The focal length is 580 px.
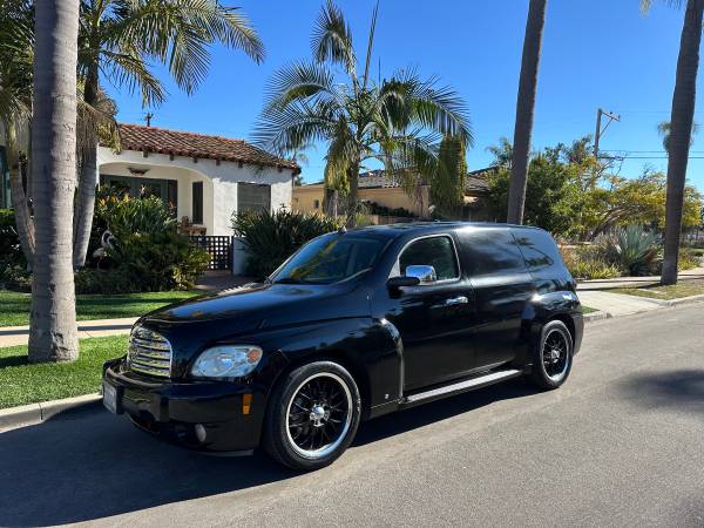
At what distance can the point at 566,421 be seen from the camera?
16.6 ft

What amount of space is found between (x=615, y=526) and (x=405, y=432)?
6.16 ft

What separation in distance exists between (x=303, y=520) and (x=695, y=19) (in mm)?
17348

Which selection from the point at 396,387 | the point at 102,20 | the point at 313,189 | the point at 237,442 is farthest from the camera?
the point at 313,189

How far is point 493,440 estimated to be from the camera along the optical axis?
4.61m

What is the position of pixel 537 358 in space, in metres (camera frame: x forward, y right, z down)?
(5.78, 1.87, 0.95)

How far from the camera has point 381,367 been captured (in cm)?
435

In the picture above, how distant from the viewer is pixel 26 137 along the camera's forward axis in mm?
14281

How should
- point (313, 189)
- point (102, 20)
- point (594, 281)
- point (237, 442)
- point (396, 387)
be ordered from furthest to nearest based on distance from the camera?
point (313, 189), point (594, 281), point (102, 20), point (396, 387), point (237, 442)

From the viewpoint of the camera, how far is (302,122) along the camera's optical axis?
11.5m

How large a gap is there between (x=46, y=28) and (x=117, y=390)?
407 cm

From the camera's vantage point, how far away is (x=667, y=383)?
6336mm

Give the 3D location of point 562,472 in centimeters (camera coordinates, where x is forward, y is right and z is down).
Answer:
(399, 146, 144)

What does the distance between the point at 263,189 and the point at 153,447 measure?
15.4 m

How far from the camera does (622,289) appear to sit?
1516 cm

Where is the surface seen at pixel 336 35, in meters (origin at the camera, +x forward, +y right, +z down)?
(11.73, -0.32, -4.65)

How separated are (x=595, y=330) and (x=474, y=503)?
740cm

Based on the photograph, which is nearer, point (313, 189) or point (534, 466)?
point (534, 466)

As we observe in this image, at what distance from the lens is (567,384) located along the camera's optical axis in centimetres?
633

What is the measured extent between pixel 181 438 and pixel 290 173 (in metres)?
16.8

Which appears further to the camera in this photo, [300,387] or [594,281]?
[594,281]

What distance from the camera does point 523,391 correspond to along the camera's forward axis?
238 inches
